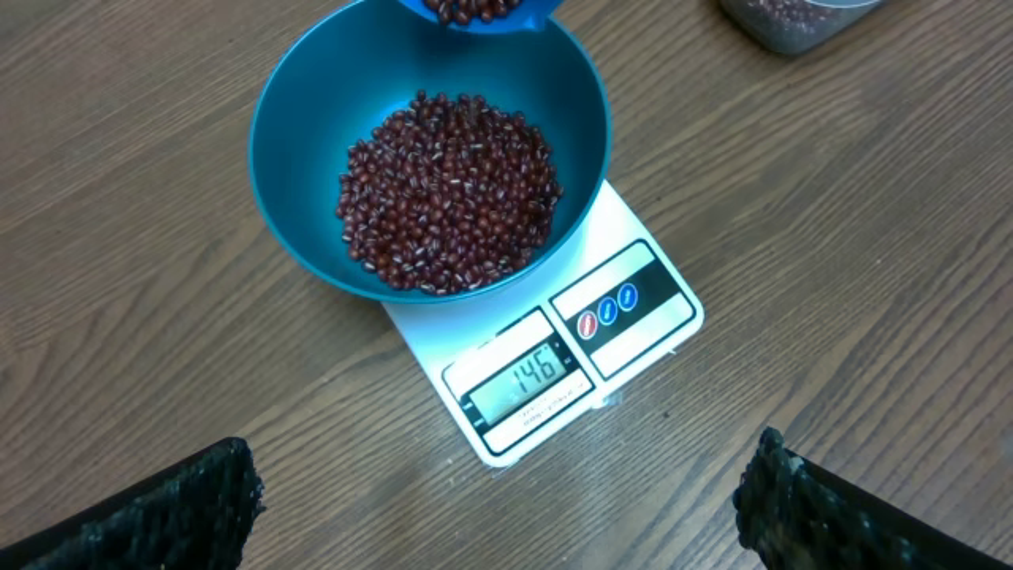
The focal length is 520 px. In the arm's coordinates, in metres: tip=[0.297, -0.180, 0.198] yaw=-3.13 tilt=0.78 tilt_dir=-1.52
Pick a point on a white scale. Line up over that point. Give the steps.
White scale: pixel (529, 350)
Spot straight below the gripper: (517, 461)
Offset right in the image: about 0.007 m
Offset up in the image: about 0.060 m
Image right, in the arm's axes = (cos(yaw), sin(yaw)) = (cos(-3.13), sin(-3.13)) = (-1.000, -0.012)
Image up, in the arm's axes = (-sin(yaw), cos(yaw)) = (0.012, -1.000)
Move = offset right * image right + offset up * image up = 0.007 * (-1.000, -0.012) + 0.060 * (0.012, -1.000) = (-0.006, -0.060) m
New position = tip + move = (0.297, -0.180) + (-0.006, -0.060) = (0.291, -0.240) m
Distance to move = sqrt((-0.006)^2 + (-0.060)^2) = 0.060 m
Lined up before the move (within 0.02 m)? 0.060 >= 0.02, so no
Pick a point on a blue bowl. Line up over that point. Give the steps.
Blue bowl: pixel (374, 54)
Spot straight below the gripper: (517, 461)
Offset right in the image: about -0.080 m
Offset up in the image: about 0.212 m
Image right, in the arm's axes = (cos(yaw), sin(yaw)) = (cos(-3.13), sin(-3.13)) = (-1.000, -0.012)
Image up, in the arm's axes = (-sin(yaw), cos(yaw)) = (0.012, -1.000)
Move = offset right * image right + offset up * image up = -0.080 * (-1.000, -0.012) + 0.212 * (0.012, -1.000) = (0.083, -0.211) m
New position = tip + move = (0.297, -0.180) + (0.083, -0.211) = (0.380, -0.391) m
Distance to move = sqrt(0.083^2 + (-0.211)^2) = 0.227 m
Lined up before the move (within 0.02 m)? 0.227 >= 0.02, so no
